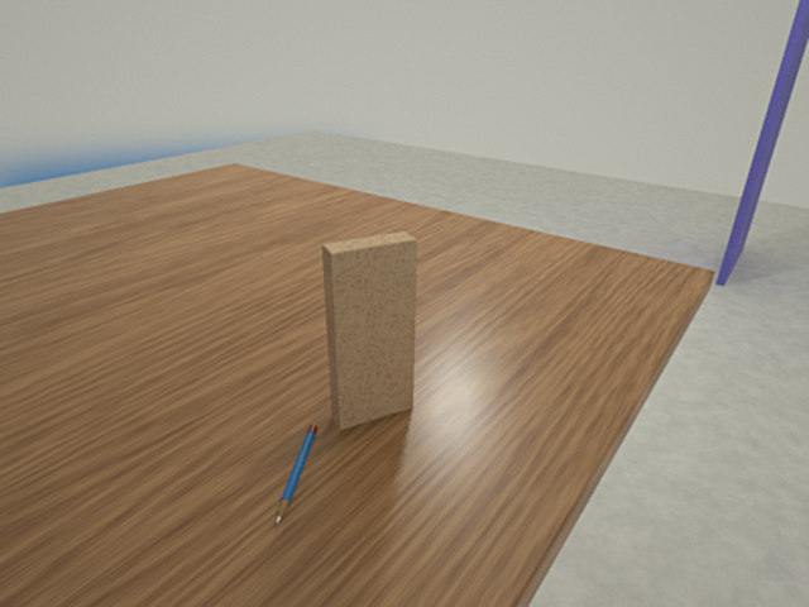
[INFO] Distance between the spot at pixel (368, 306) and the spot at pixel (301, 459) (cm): 12.4 cm
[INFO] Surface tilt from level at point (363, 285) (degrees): 90°
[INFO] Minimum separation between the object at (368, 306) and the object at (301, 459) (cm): 1.7 cm
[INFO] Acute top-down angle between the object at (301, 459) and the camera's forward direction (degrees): 5°
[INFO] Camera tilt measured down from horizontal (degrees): 27°
